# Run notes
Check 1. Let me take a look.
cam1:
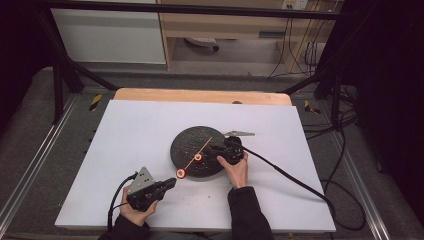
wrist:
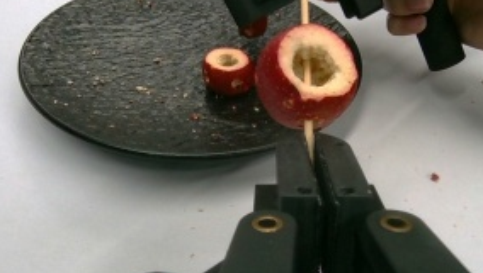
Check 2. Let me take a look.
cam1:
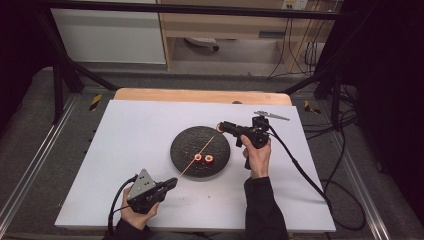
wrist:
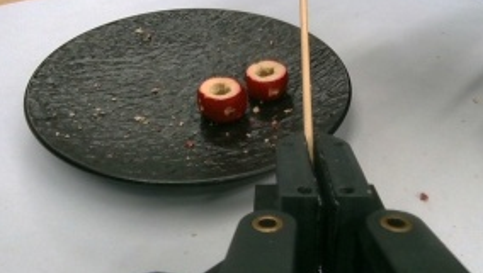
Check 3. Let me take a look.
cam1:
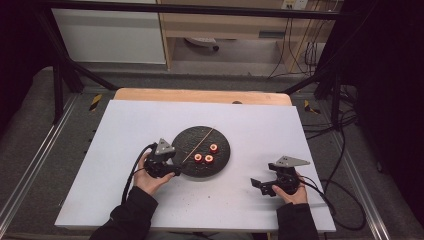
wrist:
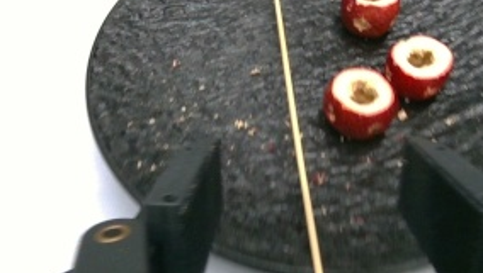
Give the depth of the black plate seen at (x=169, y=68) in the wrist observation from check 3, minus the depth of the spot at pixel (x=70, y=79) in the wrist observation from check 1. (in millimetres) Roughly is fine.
-40mm
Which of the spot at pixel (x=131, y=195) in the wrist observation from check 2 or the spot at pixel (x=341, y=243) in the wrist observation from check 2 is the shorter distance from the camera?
the spot at pixel (x=341, y=243) in the wrist observation from check 2
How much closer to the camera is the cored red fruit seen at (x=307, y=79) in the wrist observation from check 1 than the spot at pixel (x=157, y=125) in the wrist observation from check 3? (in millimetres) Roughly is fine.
61mm
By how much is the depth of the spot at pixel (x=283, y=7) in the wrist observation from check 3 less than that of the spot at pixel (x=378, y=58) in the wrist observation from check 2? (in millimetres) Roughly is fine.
115mm
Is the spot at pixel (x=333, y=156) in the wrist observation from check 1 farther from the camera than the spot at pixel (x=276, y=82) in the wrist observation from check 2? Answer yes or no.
no
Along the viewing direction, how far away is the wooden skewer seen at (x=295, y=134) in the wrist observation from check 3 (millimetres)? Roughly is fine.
approx. 160mm
